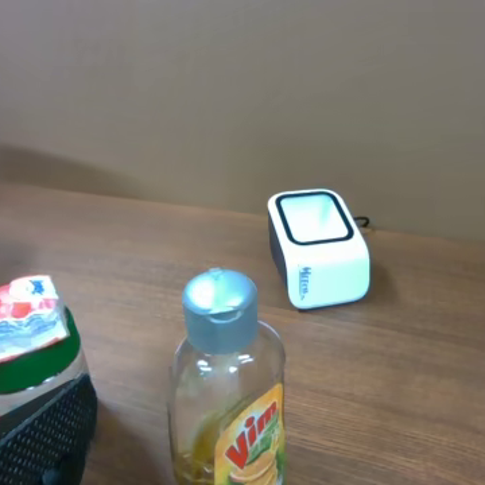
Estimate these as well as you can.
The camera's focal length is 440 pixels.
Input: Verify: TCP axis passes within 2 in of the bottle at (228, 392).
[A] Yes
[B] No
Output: B
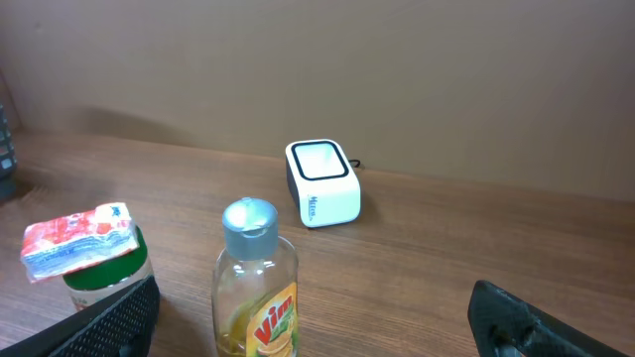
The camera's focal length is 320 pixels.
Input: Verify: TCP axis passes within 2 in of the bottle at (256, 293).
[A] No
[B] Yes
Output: A
